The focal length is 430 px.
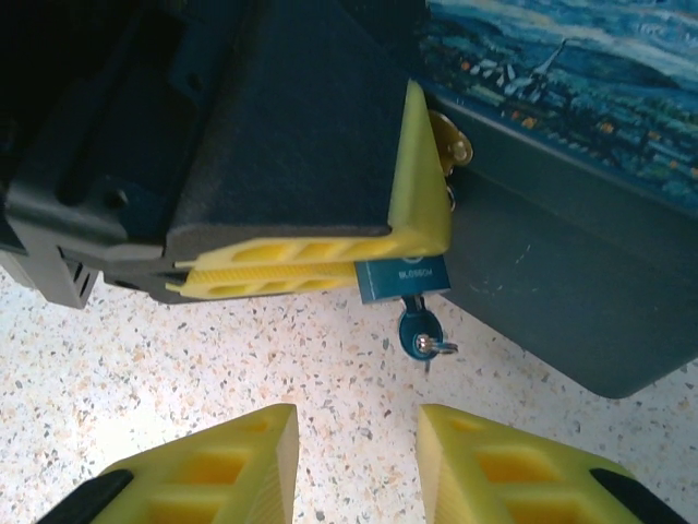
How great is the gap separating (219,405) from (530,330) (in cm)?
13.3

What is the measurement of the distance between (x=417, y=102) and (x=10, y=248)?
81mm

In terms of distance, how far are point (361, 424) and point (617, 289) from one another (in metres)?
0.113

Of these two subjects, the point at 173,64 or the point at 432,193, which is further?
the point at 432,193

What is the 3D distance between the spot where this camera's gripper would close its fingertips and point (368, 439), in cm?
9.3

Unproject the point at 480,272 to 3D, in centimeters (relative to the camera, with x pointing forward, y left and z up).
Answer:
(14.3, -4.3, -0.2)

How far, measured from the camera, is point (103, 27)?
0.208 ft

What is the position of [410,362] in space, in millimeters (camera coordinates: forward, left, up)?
(187, -26, -42)

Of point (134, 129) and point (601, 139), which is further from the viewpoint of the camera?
point (601, 139)

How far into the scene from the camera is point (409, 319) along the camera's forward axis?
0.108 metres

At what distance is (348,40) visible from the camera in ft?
0.275

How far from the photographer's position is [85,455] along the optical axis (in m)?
0.185

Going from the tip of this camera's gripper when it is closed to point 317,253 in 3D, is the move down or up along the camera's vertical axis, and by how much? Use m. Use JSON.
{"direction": "up", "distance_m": 0.037}

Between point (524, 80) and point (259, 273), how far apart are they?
0.080 meters

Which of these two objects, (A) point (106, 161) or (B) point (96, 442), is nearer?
(A) point (106, 161)

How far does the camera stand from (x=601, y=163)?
0.090 m

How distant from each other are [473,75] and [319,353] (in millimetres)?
130

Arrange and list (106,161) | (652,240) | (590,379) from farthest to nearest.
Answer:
(590,379) > (652,240) > (106,161)

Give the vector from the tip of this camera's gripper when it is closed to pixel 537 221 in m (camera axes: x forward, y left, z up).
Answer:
(0.017, -0.047, 0.046)

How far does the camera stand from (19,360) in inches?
7.99

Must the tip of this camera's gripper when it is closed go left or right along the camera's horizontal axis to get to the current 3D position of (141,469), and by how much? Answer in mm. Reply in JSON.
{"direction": "left", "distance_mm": 33}

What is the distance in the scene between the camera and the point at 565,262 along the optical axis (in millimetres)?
115

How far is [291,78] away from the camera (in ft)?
0.247

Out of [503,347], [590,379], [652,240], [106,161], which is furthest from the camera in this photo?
[503,347]

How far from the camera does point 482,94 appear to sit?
101 mm

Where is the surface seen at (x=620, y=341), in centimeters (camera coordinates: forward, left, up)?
(12.5, -8.0, -2.2)

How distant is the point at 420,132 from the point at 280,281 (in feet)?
0.152
